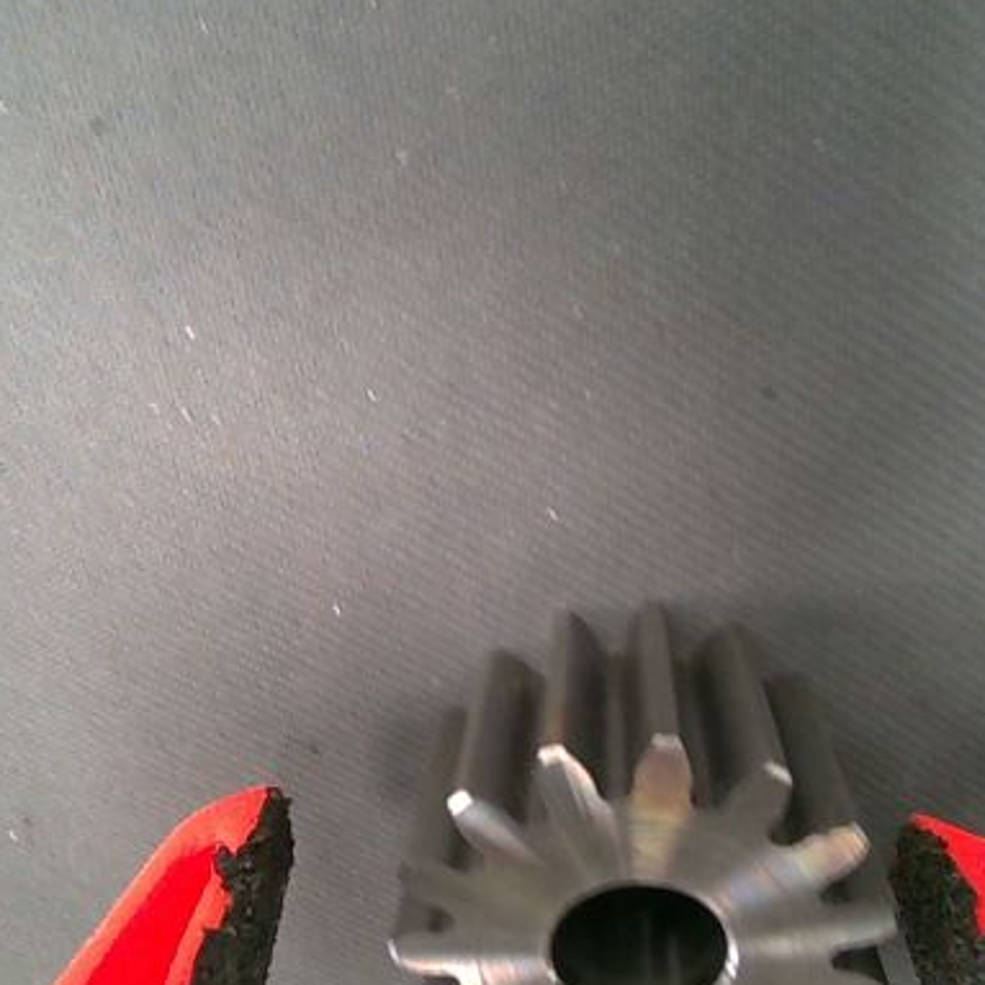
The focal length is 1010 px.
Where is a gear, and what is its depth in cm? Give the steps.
Position in the image: (646, 909)
Edges: (393, 957), (844, 791)
Apparent span = sqrt((844 - 393)^2 + (957 - 791)^2) = 481 px
True span ≈ 3.9 cm
Depth = focal length * true span / apparent span = 1010 * 3.9 / 481 = 8.2 cm
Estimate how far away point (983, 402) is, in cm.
8.3
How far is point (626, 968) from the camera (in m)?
0.087
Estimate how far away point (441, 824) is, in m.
0.085
